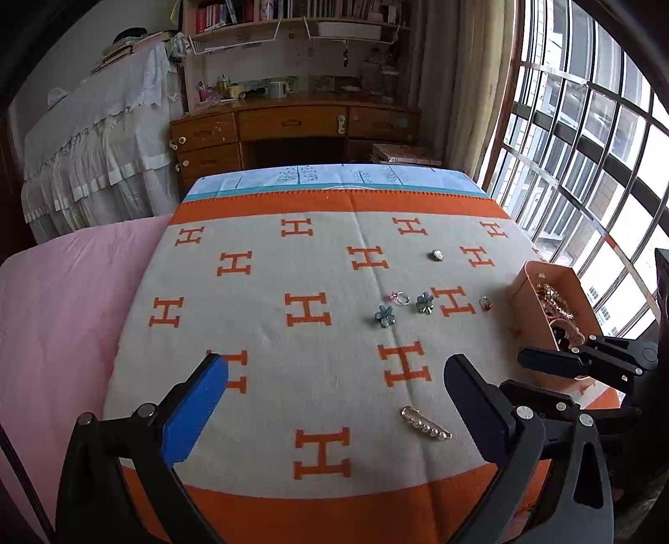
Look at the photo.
[INFO] more remote of pixel x=157, y=185 and pixel x=162, y=351: pixel x=157, y=185
[INFO] shallower of pixel x=187, y=304 and pixel x=140, y=213: pixel x=187, y=304
[INFO] pixel x=479, y=309 distance to camera (millimeters): 278
[INFO] camera-nearest of pixel x=128, y=164 and pixel x=183, y=259: pixel x=183, y=259
[INFO] pixel x=140, y=213 distance from pixel x=162, y=351 (millimeters): 1270
[INFO] pixel x=128, y=164 / pixel x=157, y=185 distance (millimeters): 207
[INFO] est. distance pixel x=183, y=259 to pixel x=479, y=309 (millimeters): 402
